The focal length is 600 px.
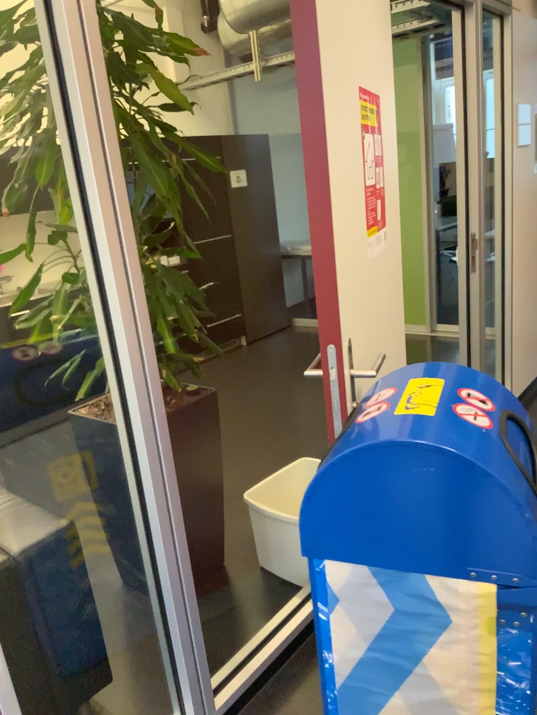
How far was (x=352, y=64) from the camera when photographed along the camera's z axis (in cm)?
150

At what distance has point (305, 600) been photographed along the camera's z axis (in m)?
2.05

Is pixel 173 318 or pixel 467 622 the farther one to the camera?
pixel 173 318

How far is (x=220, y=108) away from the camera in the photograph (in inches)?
73.7

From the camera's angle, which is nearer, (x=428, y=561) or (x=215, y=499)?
(x=428, y=561)

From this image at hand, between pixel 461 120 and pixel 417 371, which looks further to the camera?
pixel 461 120

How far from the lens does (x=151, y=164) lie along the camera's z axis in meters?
1.88

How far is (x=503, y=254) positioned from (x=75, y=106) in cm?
263

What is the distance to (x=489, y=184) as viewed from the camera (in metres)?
3.13

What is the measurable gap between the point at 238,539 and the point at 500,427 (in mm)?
1363

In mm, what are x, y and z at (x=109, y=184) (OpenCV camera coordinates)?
(-324, -339, 1224)

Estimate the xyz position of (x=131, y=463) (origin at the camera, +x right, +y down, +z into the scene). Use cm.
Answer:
(-33, 27, 144)

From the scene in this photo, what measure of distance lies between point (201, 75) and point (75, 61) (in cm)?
73

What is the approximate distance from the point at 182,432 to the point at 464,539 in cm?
143

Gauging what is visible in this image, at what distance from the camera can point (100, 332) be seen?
1.34 m

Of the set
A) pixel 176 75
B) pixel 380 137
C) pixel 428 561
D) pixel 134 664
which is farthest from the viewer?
pixel 134 664

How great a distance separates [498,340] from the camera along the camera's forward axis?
3.36m

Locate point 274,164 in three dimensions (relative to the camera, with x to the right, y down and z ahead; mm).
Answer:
(22, -603, 1947)

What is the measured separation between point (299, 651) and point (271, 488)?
2.01 feet

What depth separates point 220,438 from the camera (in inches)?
81.7

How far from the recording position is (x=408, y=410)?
101 centimetres

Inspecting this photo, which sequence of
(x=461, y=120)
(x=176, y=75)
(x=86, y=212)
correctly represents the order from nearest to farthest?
(x=86, y=212) < (x=176, y=75) < (x=461, y=120)

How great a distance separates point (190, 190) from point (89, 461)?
90cm
